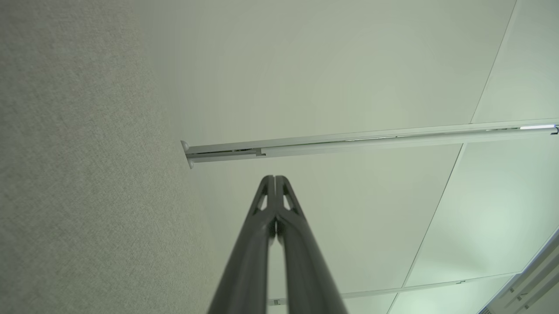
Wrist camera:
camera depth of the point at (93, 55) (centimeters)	19.5
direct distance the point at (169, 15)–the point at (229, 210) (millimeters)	693
